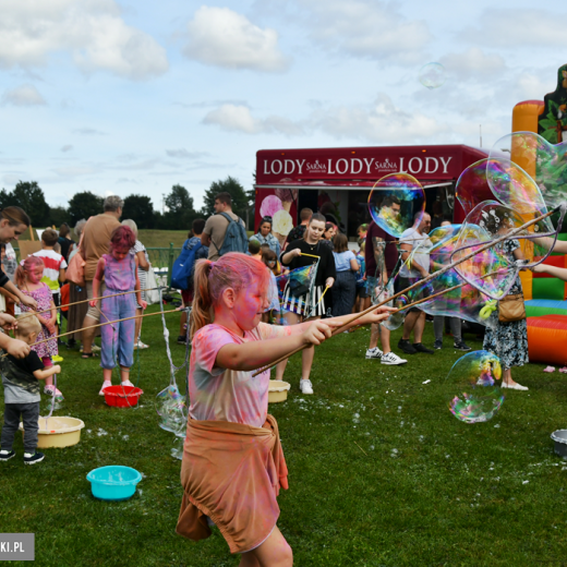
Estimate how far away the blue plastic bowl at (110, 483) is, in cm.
379.7
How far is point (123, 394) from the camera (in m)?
5.74
